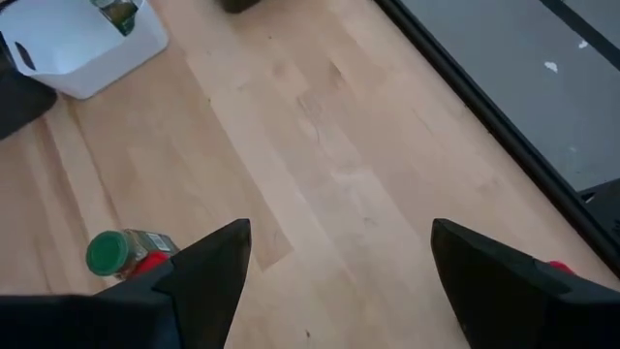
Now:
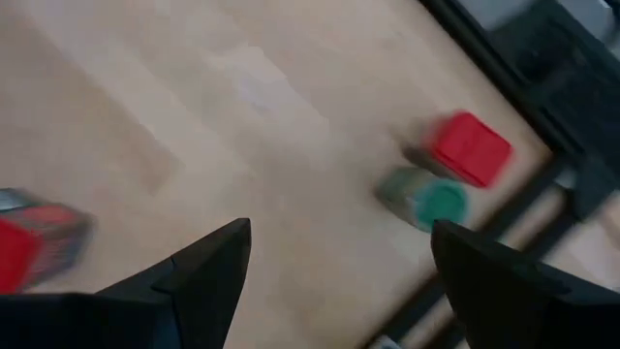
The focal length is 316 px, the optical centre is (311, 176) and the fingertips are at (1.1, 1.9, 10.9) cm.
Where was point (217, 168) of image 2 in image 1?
[320, 260]
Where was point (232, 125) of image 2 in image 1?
[341, 229]
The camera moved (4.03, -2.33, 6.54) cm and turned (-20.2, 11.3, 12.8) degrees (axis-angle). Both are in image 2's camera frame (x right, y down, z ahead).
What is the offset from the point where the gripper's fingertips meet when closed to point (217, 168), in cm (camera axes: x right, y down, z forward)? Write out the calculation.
Same point in image 1: (320, 260)
Lens distortion: small
Corrected for the turn = (320, 260) rotated by (20.2, -11.3, -12.8) degrees = (263, 150)
Disparity in x = 263 - 217 = 46 px
Pixels from centre = 263 - 311 = -48 px
Depth = (focal length * move right - pixels from centre * move ahead) / disparity = (316 * 4.03 - (-48) * 6.54) / 46 = (1273.48 - (-313.92)) / 46 = 1587.4 / 46 = 34.5 cm
Right of the camera = (x - centre x) * depth / focal length = (217 - 311) * 34.5 / 316 = -10.3 cm
Down from the camera = (y - centre y) * depth / focal length = (168 - 176) * 34.5 / 316 = -0.9 cm
From the fingertips = (right, down, depth) - fingertips = (-10.3, -0.9, 34.5) - (1.1, 1.9, 10.9) = (-11.4, -2.8, 23.6) cm
Between the fingers? no
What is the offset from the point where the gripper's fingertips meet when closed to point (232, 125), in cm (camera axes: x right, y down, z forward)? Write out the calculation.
Same point in image 1: (341, 229)
Lens distortion: small
Corrected for the turn = (341, 229) rotated by (20.2, -11.3, -12.8) degrees = (277, 116)
Disparity in x = 277 - 232 = 45 px
Pixels from centre = 277 - 311 = -34 px
Depth = (focal length * move right - pixels from centre * move ahead) / disparity = (316 * 4.03 - (-34) * 6.54) / 45 = (1273.48 - (-222.36)) / 45 = 1495.84 / 45 = 33.2 cm
Right of the camera = (x - centre x) * depth / focal length = (232 - 311) * 33.2 / 316 = -8.3 cm
Down from the camera = (y - centre y) * depth / focal length = (125 - 176) * 33.2 / 316 = -5.4 cm
From the fingertips = (right, down, depth) - fingertips = (-8.3, -5.4, 33.2) - (1.1, 1.9, 10.9) = (-9.4, -7.3, 22.3) cm
Between the fingers? no
